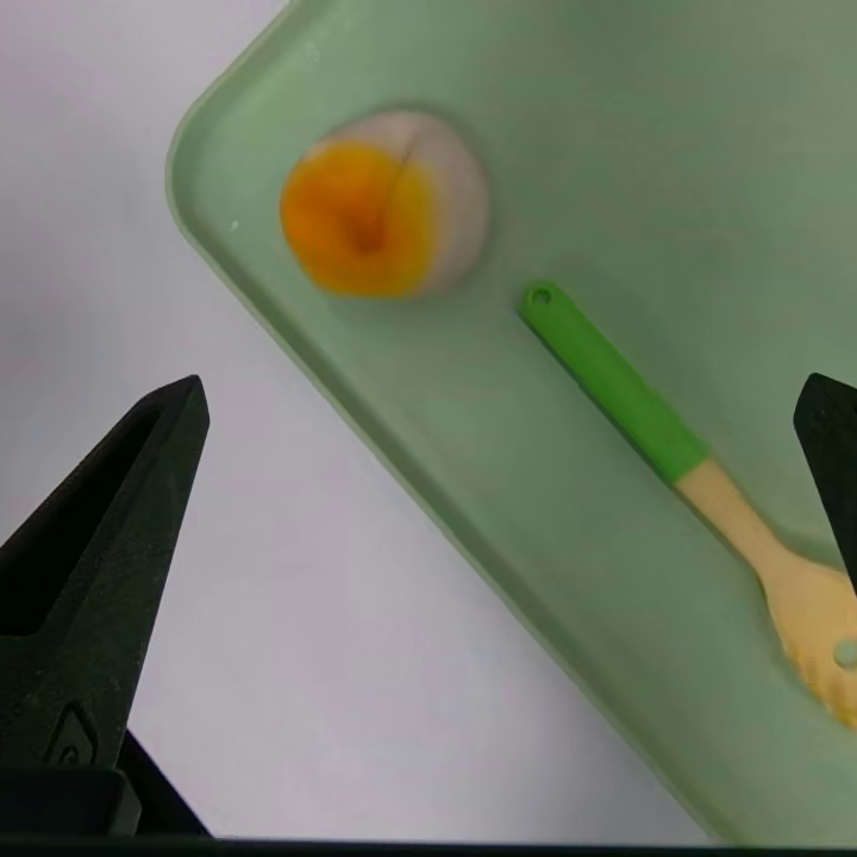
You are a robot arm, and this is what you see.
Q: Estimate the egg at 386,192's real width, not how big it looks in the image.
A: approximately 63mm
